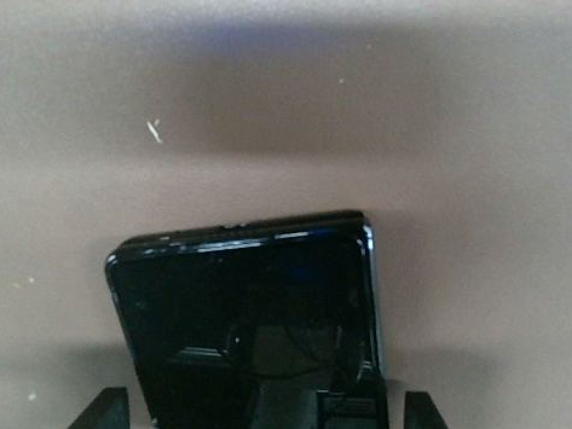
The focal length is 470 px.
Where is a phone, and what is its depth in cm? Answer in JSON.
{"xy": [248, 319], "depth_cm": 12.5}
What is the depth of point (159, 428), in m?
0.141
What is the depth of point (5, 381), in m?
0.149
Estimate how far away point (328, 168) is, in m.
0.120
